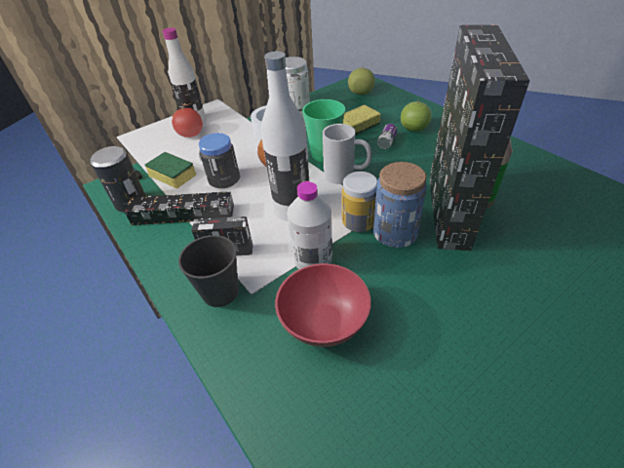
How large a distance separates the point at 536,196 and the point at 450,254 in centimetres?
25.1

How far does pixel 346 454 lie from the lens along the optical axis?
47.4cm

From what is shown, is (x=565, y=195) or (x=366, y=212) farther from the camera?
(x=565, y=195)

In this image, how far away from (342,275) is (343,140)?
289mm

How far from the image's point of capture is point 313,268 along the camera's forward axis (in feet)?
2.027

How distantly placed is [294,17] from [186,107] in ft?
1.794

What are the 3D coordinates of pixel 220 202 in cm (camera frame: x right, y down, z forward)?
(-17.6, -6.1, 76.0)

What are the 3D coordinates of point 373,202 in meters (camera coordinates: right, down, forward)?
(0.108, -0.055, 0.689)

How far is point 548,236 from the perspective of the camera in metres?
0.706

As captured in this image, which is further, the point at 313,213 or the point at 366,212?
the point at 366,212

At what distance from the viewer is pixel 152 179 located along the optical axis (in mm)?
891

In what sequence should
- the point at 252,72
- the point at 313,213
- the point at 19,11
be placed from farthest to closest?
the point at 252,72 > the point at 19,11 > the point at 313,213

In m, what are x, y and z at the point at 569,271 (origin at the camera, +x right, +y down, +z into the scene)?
(0.424, 0.062, 0.648)

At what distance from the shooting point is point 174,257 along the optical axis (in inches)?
28.23

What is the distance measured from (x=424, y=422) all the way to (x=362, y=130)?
27.37 inches

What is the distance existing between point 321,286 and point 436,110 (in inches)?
26.02

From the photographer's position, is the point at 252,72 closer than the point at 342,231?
No

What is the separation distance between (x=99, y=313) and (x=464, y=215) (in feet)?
5.251

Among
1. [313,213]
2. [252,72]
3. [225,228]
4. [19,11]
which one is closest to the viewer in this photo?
[313,213]

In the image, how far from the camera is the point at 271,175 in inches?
27.66

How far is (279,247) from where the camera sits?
2.362 ft

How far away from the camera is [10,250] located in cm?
198.7

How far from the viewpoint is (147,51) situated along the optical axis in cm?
107.1
